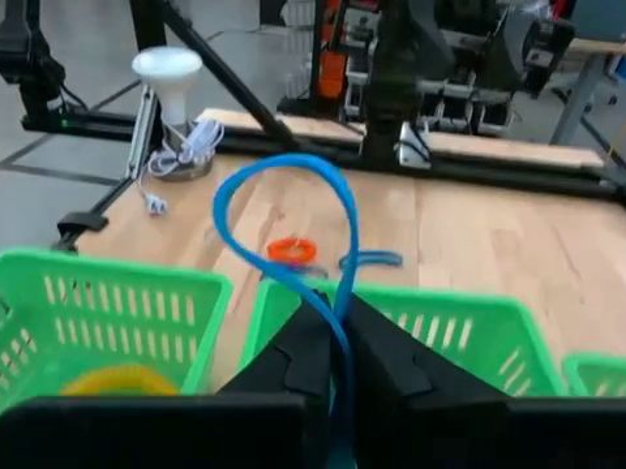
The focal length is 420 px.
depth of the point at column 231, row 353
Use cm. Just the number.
39.1
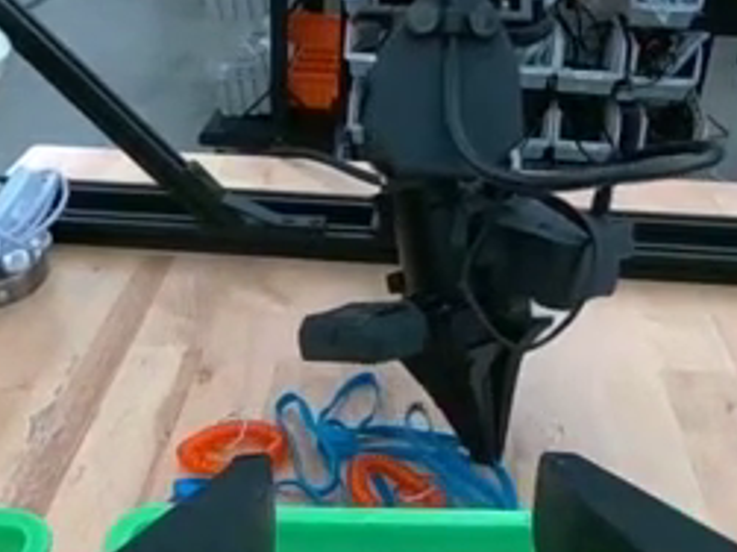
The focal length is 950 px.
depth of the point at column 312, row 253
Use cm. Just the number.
68.8
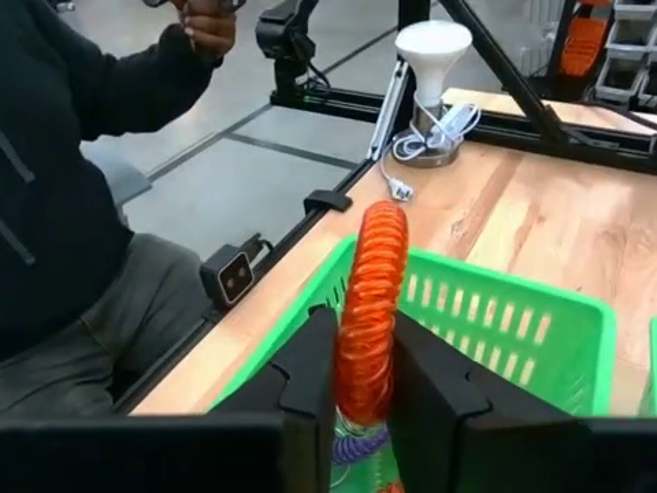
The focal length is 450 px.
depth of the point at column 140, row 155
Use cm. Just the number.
254.9
